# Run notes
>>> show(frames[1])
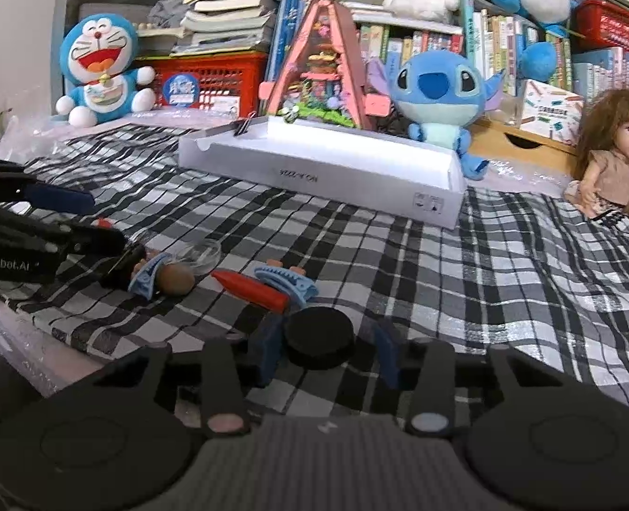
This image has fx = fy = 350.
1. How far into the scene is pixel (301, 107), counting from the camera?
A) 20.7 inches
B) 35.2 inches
A
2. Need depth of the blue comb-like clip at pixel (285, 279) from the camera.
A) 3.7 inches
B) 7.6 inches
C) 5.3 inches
B
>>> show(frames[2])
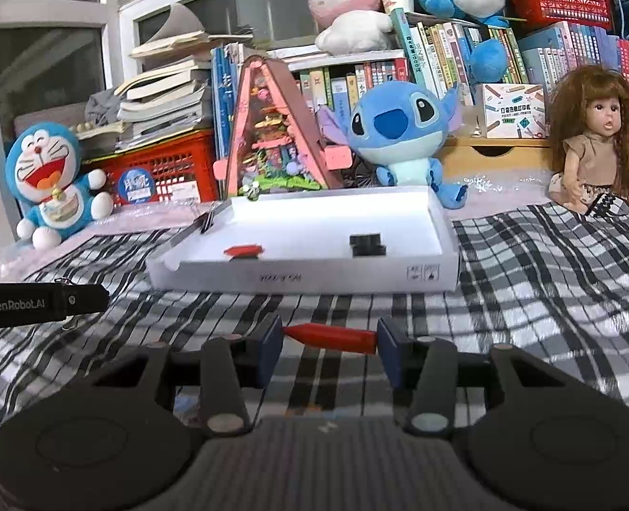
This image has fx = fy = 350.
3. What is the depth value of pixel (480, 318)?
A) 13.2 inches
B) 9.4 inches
B
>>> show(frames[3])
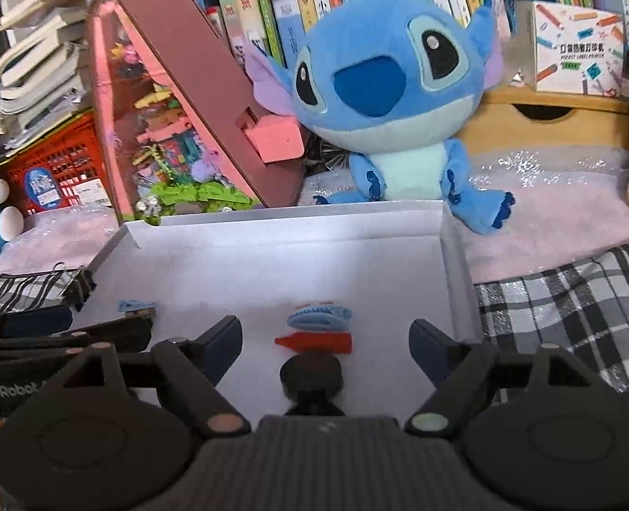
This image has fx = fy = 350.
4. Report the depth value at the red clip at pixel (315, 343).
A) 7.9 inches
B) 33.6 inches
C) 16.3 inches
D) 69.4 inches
A
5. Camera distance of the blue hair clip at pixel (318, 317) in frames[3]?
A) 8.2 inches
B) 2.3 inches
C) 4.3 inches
A
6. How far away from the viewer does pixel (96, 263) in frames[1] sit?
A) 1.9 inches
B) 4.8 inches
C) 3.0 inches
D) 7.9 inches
D
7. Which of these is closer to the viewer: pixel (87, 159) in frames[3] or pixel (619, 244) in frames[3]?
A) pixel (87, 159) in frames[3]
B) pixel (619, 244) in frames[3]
B
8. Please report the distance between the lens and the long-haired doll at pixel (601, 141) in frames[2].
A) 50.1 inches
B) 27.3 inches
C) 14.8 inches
C
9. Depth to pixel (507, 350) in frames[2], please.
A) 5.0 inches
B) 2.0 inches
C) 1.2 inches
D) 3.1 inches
D
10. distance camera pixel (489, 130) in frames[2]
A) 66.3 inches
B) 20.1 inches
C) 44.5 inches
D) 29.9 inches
B
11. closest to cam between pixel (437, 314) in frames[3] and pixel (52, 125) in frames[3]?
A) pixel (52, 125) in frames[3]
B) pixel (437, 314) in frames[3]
B
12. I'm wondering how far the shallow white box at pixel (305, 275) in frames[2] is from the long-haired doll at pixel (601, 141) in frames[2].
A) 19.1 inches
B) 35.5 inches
A
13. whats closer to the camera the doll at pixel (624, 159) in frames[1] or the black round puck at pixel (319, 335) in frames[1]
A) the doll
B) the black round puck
B
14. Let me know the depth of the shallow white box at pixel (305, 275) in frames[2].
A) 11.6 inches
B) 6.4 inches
A
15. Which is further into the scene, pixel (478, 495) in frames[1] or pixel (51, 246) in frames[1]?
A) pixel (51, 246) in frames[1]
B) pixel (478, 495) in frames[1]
A
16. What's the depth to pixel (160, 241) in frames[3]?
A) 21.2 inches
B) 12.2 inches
B
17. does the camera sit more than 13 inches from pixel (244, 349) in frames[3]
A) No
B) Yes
A
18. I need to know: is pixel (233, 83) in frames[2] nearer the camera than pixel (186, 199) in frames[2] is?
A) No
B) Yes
B
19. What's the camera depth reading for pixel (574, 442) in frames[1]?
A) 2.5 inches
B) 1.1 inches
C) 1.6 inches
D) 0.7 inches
C
